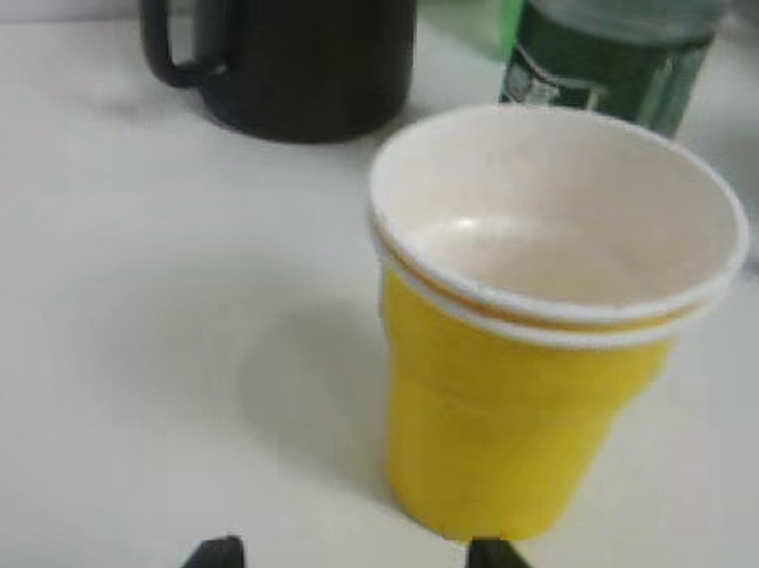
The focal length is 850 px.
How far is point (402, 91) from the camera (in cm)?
35.1
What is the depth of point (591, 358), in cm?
14.9
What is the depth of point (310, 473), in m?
0.215
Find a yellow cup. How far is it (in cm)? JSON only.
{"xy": [513, 383], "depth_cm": 15.5}
